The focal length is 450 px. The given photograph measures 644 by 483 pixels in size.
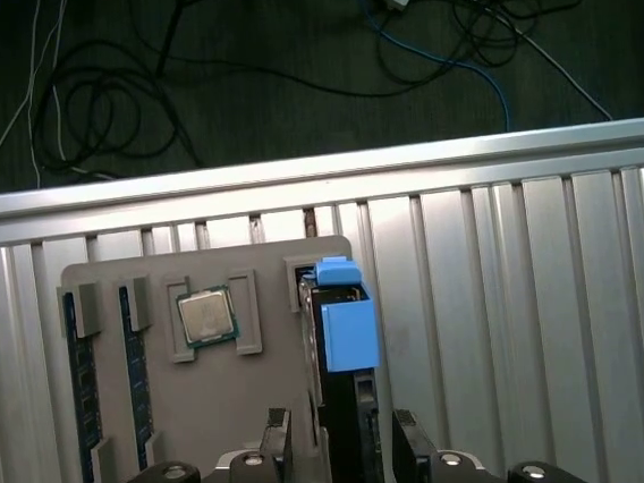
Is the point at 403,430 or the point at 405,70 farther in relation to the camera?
the point at 405,70

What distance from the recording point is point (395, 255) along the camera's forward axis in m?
0.337

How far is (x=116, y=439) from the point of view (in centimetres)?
31.1

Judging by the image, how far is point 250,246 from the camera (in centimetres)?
32.4

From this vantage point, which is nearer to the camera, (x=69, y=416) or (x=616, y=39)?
(x=69, y=416)

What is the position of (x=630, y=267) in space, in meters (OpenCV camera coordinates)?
(0.240, 0.020, 0.346)

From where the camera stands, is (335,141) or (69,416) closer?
(69,416)

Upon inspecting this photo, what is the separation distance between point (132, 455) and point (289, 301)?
0.157m

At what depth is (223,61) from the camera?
3.860ft

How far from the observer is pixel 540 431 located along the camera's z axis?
1.107ft

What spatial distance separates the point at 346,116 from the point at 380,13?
29.4 centimetres

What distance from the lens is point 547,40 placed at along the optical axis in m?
1.225

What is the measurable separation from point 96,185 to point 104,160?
0.938 metres

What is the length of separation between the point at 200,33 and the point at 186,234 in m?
1.027

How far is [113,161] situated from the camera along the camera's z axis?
115.8 centimetres

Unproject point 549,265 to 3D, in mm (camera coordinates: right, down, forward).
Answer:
(174, 19, 343)

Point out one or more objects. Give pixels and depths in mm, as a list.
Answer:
- disk [348,329]: 172 mm
- tray [261,265]: 323 mm

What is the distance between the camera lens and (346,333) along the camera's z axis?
17.2 centimetres
